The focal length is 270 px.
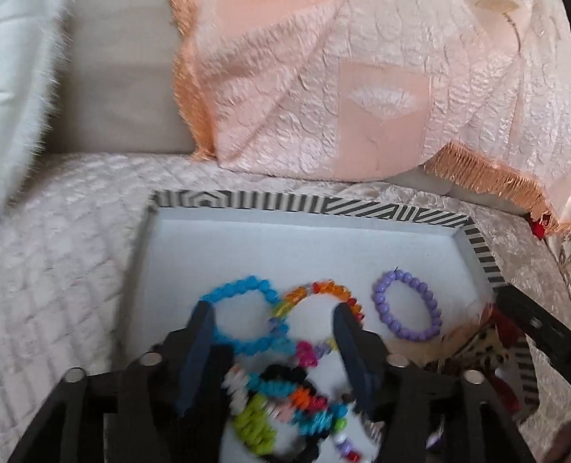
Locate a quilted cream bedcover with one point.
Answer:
(34,309)

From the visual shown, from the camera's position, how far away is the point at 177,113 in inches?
11.52

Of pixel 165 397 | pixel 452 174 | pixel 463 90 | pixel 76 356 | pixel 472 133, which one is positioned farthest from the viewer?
pixel 452 174

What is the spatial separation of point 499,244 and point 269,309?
0.344 meters

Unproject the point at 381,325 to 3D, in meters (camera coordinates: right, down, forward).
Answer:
(0.076, 0.073, 0.195)

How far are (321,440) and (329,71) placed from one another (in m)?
0.317

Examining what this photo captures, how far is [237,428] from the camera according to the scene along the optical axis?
116 millimetres

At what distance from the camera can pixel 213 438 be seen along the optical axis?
0.103 metres

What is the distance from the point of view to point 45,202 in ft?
0.726

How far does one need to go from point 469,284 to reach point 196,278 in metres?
0.271

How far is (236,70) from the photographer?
232mm

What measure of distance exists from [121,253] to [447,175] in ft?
1.244

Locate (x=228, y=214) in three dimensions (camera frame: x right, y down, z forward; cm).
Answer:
(-4.9, -1.5, 22.9)

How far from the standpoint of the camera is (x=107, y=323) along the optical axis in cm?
16.1

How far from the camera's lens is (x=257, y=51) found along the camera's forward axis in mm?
219

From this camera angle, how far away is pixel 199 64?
21.2 centimetres

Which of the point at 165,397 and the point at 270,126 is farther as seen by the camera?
the point at 270,126

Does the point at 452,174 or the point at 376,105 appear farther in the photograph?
the point at 452,174
